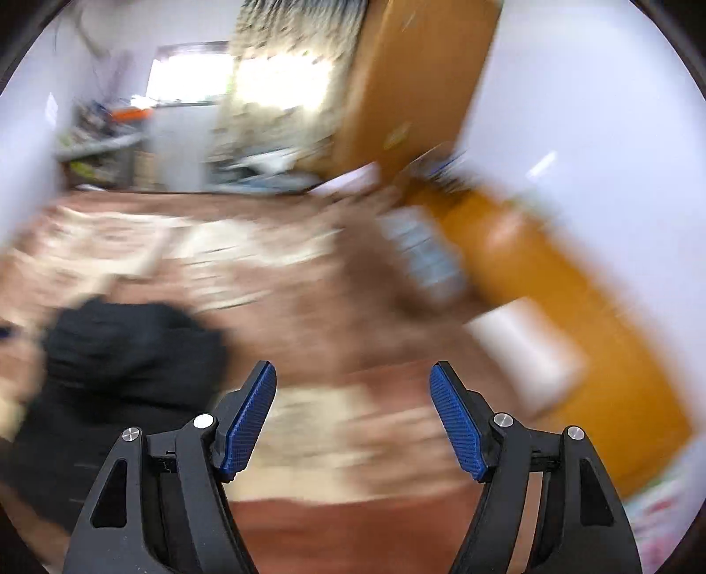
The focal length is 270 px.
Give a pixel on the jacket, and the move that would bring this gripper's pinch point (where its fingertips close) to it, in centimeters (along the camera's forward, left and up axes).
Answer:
(123, 353), offset (28.1, 47.6, -8.0)

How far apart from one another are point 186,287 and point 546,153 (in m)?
1.20

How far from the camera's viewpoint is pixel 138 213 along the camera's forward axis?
846 mm

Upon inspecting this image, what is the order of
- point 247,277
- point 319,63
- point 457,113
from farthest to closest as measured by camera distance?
point 319,63
point 457,113
point 247,277

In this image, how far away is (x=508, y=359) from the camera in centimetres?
50.6

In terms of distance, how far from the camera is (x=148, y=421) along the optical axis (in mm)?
337

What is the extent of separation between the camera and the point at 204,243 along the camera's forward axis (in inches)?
31.30

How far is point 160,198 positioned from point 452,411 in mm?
1379

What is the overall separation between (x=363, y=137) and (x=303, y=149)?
2.621ft

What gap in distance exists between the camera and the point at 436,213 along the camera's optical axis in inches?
44.86

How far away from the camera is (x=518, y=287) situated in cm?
69.4

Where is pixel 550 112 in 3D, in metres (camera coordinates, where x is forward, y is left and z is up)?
(0.599, -0.704, 0.655)

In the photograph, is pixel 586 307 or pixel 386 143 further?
pixel 386 143

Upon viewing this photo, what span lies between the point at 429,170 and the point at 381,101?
38.0 cm

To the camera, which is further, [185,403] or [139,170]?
[139,170]

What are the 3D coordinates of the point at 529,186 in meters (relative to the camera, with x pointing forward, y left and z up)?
(0.732, -0.609, 0.380)

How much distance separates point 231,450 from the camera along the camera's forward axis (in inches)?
2.62

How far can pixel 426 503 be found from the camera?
12.80 inches
